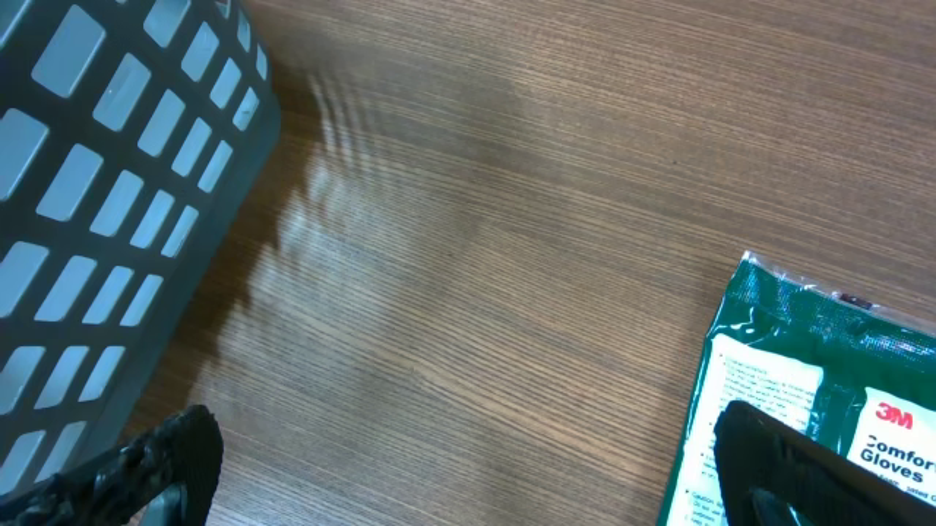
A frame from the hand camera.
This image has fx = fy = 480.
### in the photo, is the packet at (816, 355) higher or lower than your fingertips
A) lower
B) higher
B)

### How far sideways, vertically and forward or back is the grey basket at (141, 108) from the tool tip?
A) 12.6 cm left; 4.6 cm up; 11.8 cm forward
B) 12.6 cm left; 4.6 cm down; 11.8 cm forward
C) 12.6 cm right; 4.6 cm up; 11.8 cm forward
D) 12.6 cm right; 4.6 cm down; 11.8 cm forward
A)

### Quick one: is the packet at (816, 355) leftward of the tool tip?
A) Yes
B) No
B)

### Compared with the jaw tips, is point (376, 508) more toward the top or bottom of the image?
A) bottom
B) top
A)

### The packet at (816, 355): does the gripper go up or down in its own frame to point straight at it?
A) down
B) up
A)

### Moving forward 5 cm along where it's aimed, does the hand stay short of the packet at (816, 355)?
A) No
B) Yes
B)

